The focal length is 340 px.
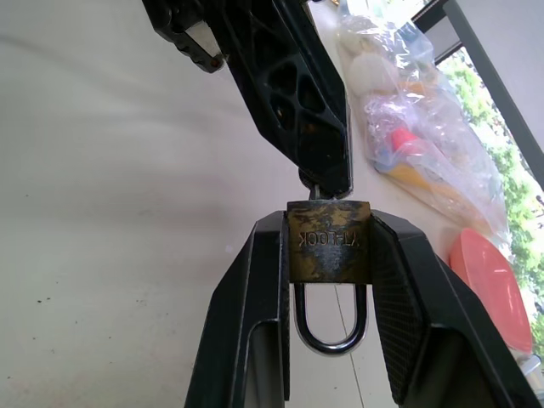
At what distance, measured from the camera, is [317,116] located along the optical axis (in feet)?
0.316

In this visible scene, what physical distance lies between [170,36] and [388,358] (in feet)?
0.426

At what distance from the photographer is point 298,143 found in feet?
0.331

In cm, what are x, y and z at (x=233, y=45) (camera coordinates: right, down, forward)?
(-1.0, -4.6, 9.6)

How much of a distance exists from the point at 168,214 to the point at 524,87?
2.582 ft

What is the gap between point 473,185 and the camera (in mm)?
467

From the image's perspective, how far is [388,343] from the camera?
0.075 metres

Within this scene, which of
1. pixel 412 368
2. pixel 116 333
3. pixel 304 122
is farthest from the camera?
pixel 116 333

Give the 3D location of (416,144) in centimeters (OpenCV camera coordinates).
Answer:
(17.1, -6.9, 38.3)

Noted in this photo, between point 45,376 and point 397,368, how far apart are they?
0.485 ft

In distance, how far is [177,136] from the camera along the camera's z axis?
0.767 feet

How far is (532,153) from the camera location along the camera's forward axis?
0.644 meters

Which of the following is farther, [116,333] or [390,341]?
[116,333]

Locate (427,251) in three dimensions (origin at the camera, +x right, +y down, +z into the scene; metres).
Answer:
(0.034, 0.010, 0.070)

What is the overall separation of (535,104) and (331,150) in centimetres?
77.7

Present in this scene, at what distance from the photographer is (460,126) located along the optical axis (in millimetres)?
508

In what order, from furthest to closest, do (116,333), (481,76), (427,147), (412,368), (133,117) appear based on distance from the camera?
(481,76) → (427,147) → (133,117) → (116,333) → (412,368)

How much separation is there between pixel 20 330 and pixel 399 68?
538 millimetres

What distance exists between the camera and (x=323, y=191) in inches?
4.24

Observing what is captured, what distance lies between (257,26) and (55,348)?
0.156 meters

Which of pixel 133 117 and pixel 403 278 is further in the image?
pixel 133 117

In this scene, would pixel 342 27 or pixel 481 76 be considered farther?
pixel 481 76

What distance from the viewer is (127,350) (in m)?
0.163
